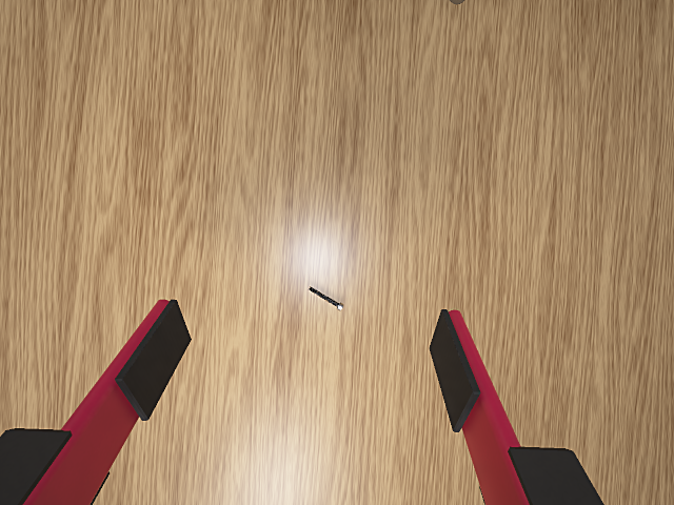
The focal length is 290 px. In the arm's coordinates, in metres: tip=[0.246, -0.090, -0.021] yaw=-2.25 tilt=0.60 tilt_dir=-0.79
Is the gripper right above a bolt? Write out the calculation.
Bolt: pixel (328, 299)
Where the gripper would land, going straight down: (311, 301)
Offset right in the picture ≈ 0.010 m
Offset up in the picture ≈ 0.003 m
Picture right, in the arm's axes = (cos(yaw), sin(yaw)) = (cos(-2.25), sin(-2.25)) = (-0.628, -0.778)
Picture up, in the arm's axes = (-sin(yaw), cos(yaw)) = (0.778, -0.628)
Move = offset right * picture right + offset up * picture up = 0.010 * (-0.628, -0.778) + 0.003 * (0.778, -0.628) = (-0.004, -0.010) m
Target = tip + move = (0.246, -0.090) + (-0.004, -0.010) = (0.242, -0.100) m
Length of the move = sqrt((-0.004)^2 + (-0.010)^2) = 0.011 m
Lined up (within 0.02 m)? 0.011 < 0.02, so yes
